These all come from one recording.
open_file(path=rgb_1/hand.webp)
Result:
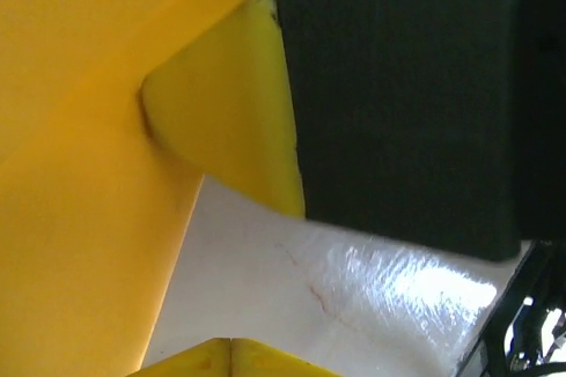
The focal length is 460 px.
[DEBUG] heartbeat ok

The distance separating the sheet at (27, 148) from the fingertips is 5.8 cm.
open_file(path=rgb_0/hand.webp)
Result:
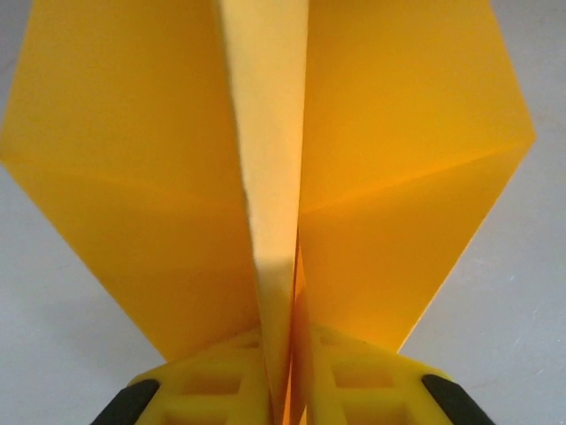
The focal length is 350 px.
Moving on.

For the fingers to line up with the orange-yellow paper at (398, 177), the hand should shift 2.7 cm to the right.
